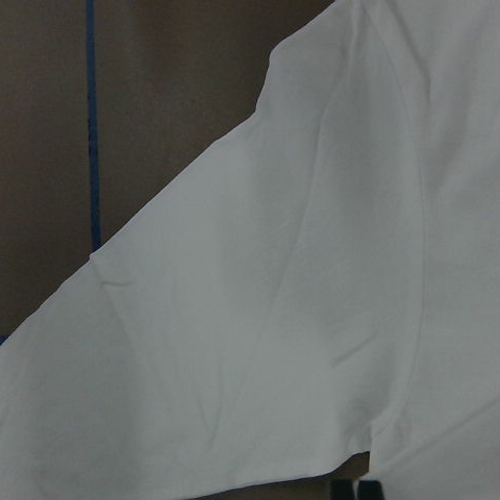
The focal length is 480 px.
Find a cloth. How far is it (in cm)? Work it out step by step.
Location: (394, 270)
Edges: (312, 21), (312, 475)
Apparent size = 475 − 21 = 454 px
True size ≈ 26.0 cm
Distance = focal length × true size ÷ apparent size = 480 × 26.0 ÷ 454 = 27.5 cm
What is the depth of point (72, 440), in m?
0.36
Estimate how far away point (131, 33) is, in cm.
37.1
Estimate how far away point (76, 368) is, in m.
0.37
